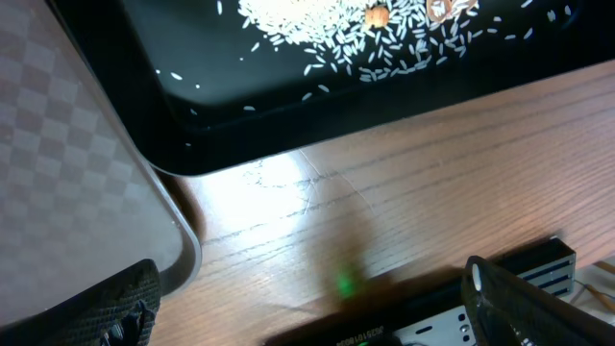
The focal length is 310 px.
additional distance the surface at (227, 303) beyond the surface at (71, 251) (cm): 4.9
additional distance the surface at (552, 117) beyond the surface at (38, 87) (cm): 6.0
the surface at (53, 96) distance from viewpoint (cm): 16.8
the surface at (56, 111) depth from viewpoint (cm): 17.2
